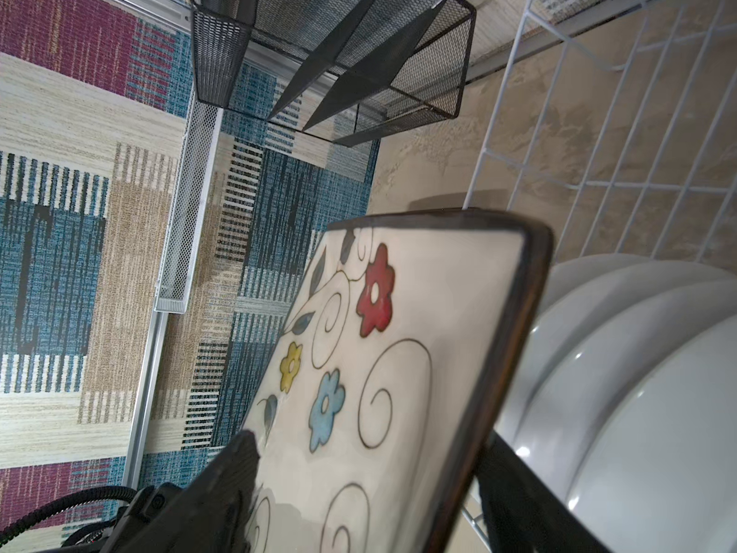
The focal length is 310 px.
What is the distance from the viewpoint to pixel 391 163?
674 mm

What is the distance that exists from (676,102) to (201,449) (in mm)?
975

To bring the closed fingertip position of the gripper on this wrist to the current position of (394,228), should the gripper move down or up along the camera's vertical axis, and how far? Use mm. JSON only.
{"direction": "up", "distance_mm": 71}

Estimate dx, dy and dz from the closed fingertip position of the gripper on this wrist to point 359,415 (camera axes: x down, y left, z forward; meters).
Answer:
(-0.002, 0.002, 0.020)

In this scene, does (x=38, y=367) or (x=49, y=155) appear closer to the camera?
(x=49, y=155)

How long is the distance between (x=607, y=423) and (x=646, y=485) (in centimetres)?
2.1

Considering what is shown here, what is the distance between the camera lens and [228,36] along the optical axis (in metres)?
0.295

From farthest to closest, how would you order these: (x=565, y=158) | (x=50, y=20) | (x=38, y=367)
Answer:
(x=38, y=367) → (x=50, y=20) → (x=565, y=158)

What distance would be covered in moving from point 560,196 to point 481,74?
25.0cm

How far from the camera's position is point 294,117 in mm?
700

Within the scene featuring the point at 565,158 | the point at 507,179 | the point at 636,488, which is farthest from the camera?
the point at 507,179

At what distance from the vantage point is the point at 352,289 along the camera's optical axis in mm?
161

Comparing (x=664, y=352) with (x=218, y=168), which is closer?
(x=664, y=352)

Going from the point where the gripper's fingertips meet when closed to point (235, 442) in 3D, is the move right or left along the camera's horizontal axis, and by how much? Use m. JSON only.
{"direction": "left", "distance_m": 0.035}

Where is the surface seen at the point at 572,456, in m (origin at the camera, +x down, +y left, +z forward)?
(0.075, -0.092, 0.141)

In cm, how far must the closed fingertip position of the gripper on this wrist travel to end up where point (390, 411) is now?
1.4

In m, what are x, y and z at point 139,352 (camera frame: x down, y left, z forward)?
(0.148, 0.479, 0.647)

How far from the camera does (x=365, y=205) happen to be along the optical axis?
2.703ft

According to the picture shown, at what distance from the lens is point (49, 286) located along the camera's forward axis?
1.837 feet

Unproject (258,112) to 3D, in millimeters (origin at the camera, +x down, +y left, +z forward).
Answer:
(-334, 240, 669)

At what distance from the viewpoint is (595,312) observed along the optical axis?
0.503ft

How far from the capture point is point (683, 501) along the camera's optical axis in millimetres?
112

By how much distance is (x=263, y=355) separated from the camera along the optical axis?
0.775m

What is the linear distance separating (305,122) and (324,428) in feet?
2.341

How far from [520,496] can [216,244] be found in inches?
28.38

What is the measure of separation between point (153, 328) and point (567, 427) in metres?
0.723

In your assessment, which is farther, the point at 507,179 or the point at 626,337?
the point at 507,179
